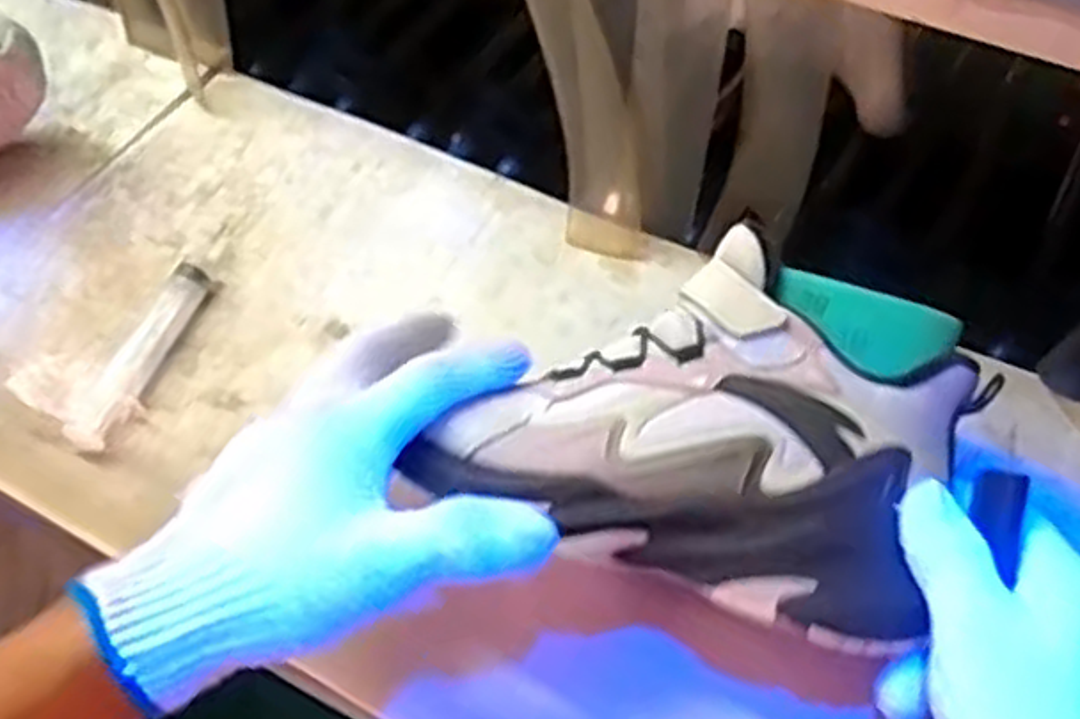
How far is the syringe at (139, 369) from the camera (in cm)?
60.0
